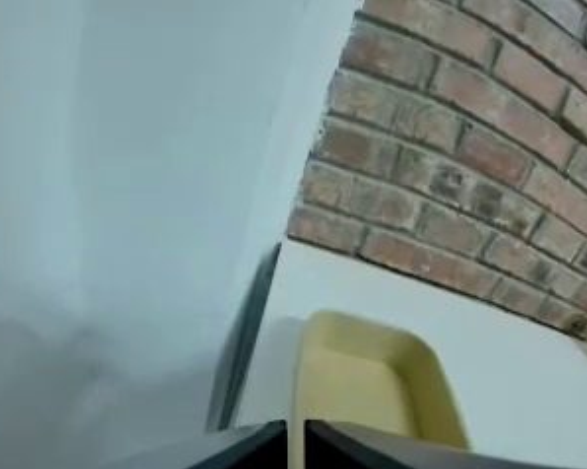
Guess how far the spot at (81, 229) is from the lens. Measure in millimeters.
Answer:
That's 223 mm.
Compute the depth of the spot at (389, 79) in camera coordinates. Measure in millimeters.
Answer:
About 341 mm.
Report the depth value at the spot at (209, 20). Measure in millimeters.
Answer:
About 165 mm from the camera.
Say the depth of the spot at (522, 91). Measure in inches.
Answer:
Roughly 12.8 in.
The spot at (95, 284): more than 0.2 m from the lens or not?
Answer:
yep
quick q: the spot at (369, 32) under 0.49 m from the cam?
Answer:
yep
